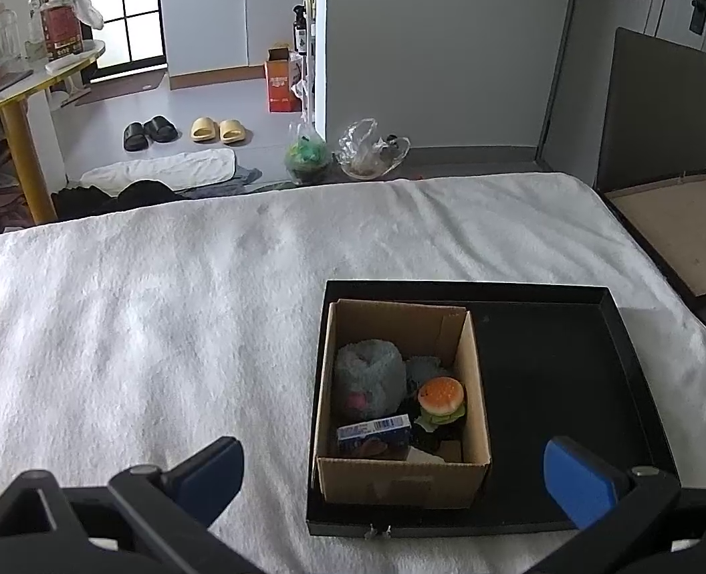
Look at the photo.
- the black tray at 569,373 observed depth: 54.0 cm
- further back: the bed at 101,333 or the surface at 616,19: the surface at 616,19
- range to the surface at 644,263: 69.1 cm
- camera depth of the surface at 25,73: 85.0 cm
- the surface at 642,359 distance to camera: 55.0 cm
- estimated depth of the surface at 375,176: 163.1 cm
